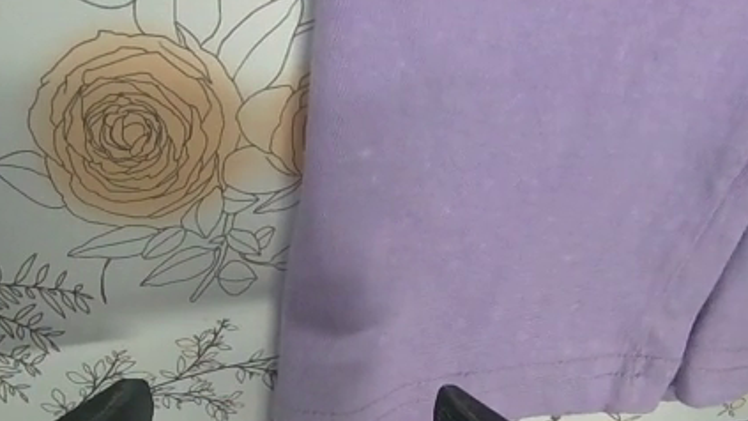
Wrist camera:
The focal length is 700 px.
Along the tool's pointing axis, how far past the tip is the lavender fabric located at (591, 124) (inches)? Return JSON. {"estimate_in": 2.1}
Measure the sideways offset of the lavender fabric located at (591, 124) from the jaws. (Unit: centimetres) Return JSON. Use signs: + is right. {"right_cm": 6.9}
